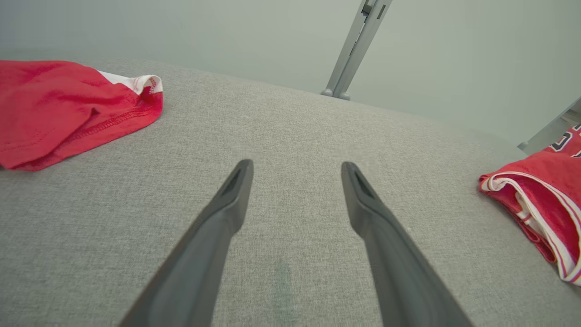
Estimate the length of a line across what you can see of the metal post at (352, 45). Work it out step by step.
Physical size ≈ 6.8 cm
Endpoints: (344, 42), (366, 51)
Size in pixels = √((366 - 344)² + (51 - 42)²) = 24 px
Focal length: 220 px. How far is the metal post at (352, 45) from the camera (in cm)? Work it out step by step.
Depth = focal length × physical size / size in pixels = 220 × 6.8 / 24 = 62.3 cm
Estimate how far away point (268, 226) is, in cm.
17.1
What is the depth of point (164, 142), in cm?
20.0
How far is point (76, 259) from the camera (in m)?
0.125
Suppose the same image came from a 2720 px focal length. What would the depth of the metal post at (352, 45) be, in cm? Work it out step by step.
Depth = focal length × physical size / size in pixels = 2720 × 6.8 / 24 = 770.7 cm
